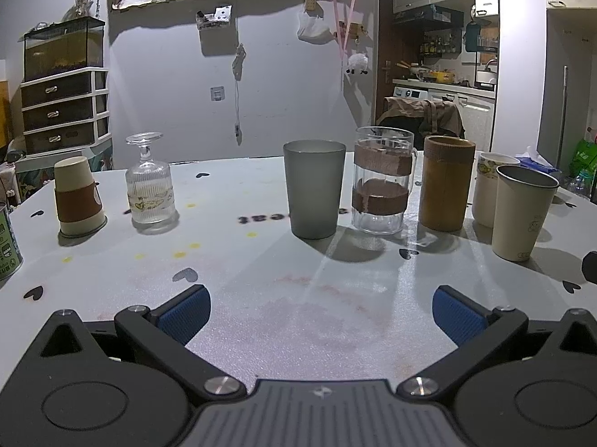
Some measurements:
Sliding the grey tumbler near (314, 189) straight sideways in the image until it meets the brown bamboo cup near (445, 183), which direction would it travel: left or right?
Right.

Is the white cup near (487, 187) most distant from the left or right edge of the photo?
Left.

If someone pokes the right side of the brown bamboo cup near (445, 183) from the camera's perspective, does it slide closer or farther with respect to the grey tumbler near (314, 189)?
Closer.

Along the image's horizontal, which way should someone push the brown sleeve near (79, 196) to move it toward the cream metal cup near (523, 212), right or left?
Right.

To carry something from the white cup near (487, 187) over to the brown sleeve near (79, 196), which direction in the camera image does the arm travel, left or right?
Left.

